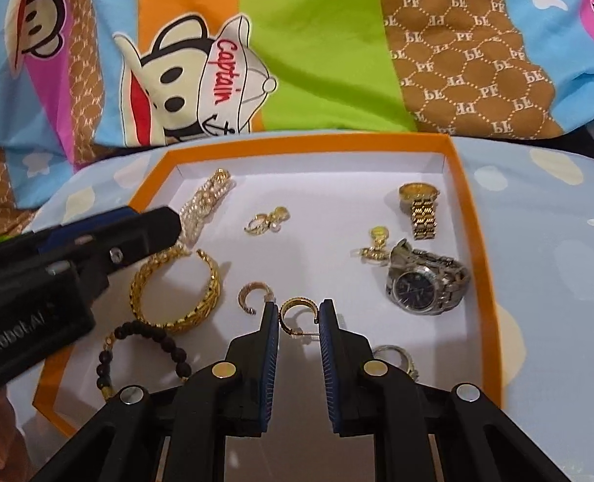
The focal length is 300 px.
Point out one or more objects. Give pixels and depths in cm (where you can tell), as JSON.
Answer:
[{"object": "pale blue spotted pillow", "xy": [591, 276]}, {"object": "gold chain bangle", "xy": [209, 297]}, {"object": "ring", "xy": [395, 356]}, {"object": "black bead bracelet", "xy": [141, 339]}, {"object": "striped cartoon-monkey blanket", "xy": [322, 31], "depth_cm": 24.9}, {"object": "orange-rimmed white tray", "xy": [469, 222], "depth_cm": 13.0}]

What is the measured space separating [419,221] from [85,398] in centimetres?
21.6

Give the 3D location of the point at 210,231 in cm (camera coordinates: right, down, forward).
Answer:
(-5.6, -0.6, 19.2)

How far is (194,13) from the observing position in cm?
26.3

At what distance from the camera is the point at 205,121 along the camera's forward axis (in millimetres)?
295

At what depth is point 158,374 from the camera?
0.134 metres

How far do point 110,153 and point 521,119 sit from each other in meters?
0.498

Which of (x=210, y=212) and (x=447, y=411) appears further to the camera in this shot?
(x=210, y=212)

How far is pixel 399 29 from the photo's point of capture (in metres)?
0.234

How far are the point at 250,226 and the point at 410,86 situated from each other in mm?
191

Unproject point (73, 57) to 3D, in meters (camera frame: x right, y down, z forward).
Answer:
(-0.393, -0.319, 0.346)

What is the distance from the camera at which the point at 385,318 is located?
13.4 cm

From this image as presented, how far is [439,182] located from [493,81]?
0.134m

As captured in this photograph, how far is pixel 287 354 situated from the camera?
0.133 m

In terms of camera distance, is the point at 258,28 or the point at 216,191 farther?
the point at 258,28

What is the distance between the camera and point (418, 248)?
152 millimetres

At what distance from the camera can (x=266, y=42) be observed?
0.867 feet
